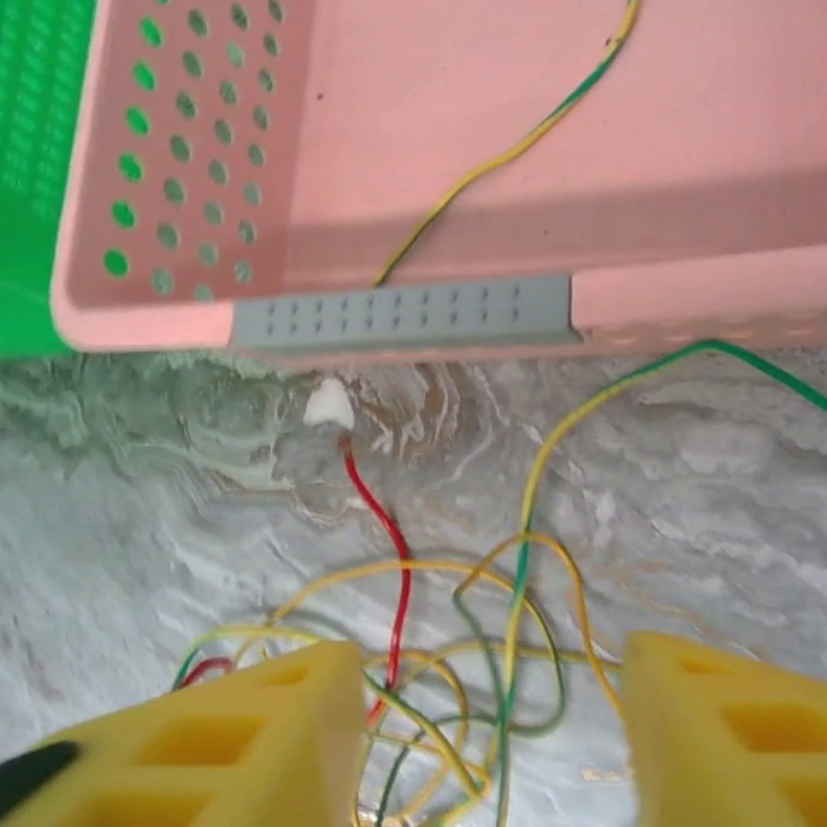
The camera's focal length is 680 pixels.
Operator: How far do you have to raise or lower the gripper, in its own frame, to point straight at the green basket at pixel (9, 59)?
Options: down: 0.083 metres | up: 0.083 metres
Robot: up: 0.083 metres
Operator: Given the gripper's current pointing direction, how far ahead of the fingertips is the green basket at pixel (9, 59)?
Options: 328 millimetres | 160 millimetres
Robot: 160 millimetres
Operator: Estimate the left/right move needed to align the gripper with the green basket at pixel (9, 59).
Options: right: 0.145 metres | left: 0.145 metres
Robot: left: 0.145 metres
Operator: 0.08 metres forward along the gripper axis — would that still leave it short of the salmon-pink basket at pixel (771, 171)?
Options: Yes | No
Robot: Yes
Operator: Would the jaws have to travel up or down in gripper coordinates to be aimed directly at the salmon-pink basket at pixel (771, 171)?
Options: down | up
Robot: up
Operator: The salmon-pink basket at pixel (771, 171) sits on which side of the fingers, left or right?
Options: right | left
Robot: right
